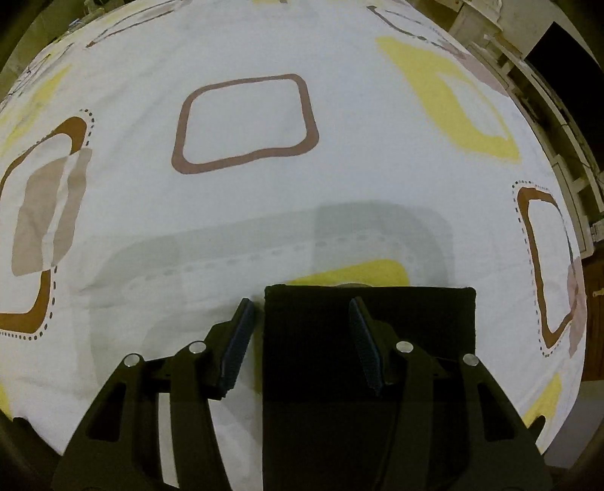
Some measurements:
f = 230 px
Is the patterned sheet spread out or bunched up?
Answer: Spread out
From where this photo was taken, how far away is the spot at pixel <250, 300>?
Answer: Its depth is about 11.6 centimetres.
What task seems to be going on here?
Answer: A gripper seems to be handling a flat rectangular item on a bed.
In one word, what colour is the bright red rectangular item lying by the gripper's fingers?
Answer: Black
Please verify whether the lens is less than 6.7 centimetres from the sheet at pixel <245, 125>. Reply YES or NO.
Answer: NO.
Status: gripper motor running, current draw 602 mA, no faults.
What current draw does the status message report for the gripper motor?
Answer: The gripper motor's current draw is 602 mA.
